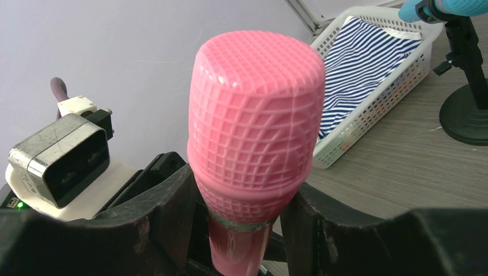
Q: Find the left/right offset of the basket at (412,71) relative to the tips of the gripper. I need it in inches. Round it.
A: right by 12
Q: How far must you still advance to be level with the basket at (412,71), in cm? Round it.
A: 28
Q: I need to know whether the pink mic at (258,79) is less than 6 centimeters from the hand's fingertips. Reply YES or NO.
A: NO.
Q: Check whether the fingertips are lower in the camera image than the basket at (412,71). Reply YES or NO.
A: YES.
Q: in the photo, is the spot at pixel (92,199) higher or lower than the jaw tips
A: Lower.
